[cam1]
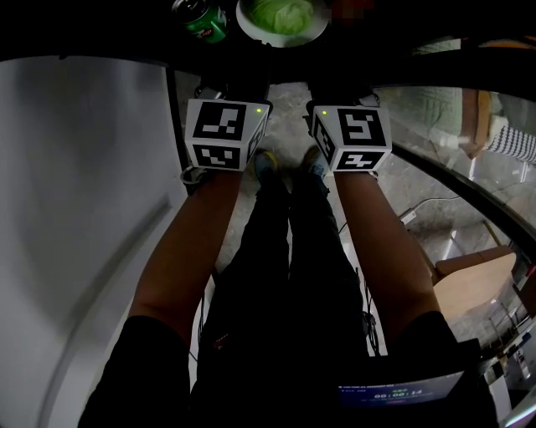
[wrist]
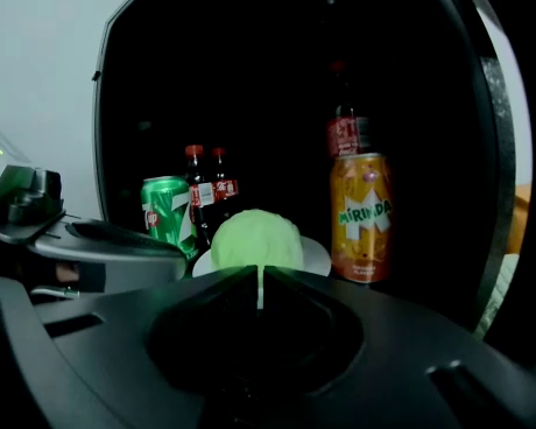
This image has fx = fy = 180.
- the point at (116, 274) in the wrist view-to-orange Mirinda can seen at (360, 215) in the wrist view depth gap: 46 mm
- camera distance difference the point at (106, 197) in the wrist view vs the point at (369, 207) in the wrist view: 41 mm
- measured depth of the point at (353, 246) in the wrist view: 141 mm
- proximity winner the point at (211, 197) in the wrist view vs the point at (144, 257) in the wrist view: The point at (144, 257) in the wrist view
